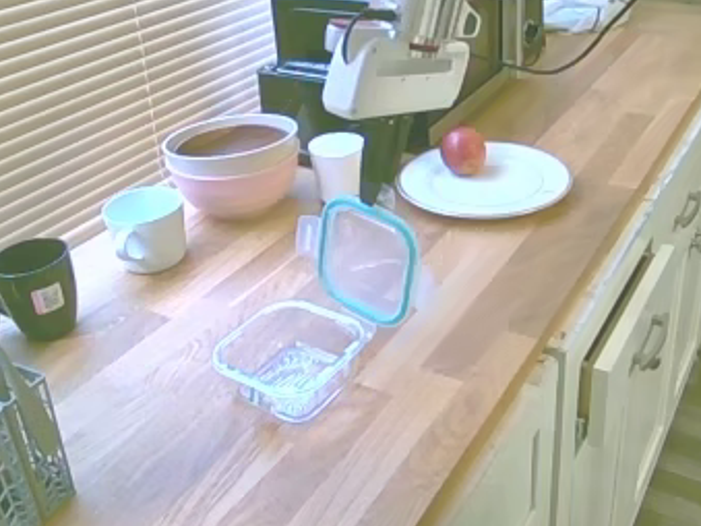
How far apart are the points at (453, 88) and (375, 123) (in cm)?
10.9
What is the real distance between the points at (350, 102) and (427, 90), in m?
0.12
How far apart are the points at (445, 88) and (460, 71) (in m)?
0.03
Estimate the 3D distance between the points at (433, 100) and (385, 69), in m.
0.10
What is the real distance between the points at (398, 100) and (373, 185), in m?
0.10
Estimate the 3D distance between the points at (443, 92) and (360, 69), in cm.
15.6
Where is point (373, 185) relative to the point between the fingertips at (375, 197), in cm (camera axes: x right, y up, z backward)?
-0.2, 1.3, 1.4
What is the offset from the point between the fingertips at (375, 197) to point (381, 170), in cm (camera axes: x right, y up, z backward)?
0.6, 2.7, 2.7
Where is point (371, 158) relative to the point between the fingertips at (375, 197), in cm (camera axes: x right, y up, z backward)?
-0.4, 3.9, 2.4
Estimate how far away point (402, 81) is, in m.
0.77
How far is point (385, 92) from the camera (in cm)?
75.1
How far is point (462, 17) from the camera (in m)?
0.77
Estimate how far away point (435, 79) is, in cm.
81.7
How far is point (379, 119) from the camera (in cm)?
79.0
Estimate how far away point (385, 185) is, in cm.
82.6
